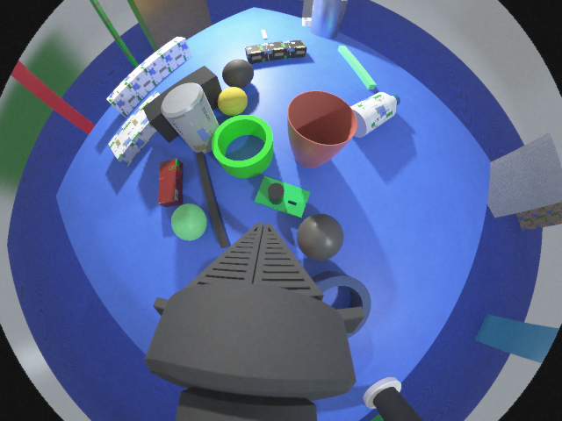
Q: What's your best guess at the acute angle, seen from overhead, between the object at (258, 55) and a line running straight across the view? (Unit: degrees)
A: 15°.
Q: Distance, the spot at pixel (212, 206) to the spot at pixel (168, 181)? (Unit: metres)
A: 0.094 m.
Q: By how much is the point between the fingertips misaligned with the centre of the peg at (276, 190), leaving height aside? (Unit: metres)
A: 0.061 m.
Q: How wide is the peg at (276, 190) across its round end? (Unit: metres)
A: 0.022 m.
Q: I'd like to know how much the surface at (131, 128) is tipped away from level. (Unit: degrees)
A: 0°.
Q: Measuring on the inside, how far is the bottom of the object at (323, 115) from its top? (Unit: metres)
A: 0.108 m.
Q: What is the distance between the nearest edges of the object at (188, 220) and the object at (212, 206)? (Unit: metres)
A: 0.008 m.
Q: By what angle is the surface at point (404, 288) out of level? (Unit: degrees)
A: 0°.
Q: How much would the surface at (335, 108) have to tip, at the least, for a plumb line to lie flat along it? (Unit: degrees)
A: 4°.
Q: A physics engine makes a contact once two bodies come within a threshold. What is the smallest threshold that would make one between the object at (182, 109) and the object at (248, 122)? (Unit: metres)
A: 0.006 m.
